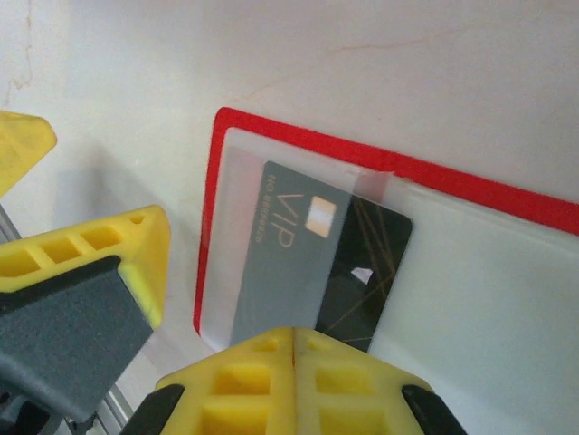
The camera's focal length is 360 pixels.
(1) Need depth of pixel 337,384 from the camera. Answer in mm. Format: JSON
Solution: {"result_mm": 73}
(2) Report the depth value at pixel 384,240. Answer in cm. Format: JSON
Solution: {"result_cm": 10.3}
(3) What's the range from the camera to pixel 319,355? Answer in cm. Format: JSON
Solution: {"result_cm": 7.5}
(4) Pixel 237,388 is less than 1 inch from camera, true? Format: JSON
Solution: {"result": false}
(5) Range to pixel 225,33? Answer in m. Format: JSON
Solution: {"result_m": 0.134}
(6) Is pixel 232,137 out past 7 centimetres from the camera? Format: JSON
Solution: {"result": true}
